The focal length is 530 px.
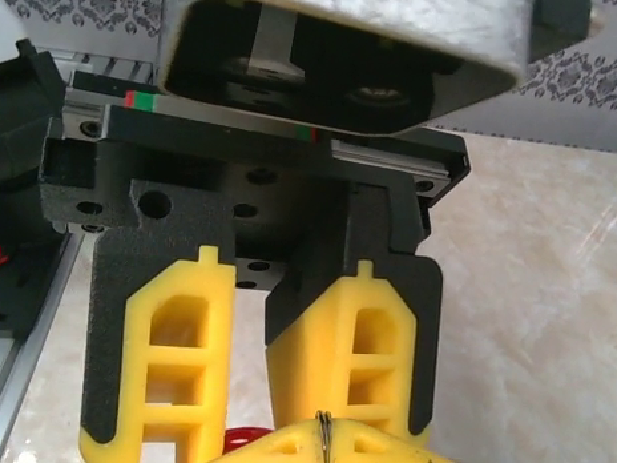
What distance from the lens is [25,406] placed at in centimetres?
32.4

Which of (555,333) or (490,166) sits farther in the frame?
(490,166)

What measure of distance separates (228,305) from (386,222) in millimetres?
41

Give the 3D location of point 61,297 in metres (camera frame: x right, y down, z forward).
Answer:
(-0.183, 0.049, 0.391)

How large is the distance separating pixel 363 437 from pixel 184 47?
64 millimetres

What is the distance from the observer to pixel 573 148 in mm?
695

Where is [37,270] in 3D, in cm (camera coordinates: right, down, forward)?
(-20.1, 2.9, 39.3)

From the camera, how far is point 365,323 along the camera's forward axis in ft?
0.39

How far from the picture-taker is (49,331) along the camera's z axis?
36.5 cm

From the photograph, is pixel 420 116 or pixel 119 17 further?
pixel 119 17

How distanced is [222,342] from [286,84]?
0.05m

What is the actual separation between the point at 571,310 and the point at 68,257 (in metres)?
0.44

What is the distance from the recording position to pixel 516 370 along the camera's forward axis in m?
0.41

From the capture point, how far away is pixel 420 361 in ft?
0.38

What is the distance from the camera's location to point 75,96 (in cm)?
11.2

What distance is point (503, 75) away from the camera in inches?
2.78

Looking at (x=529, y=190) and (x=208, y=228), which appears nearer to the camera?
(x=208, y=228)

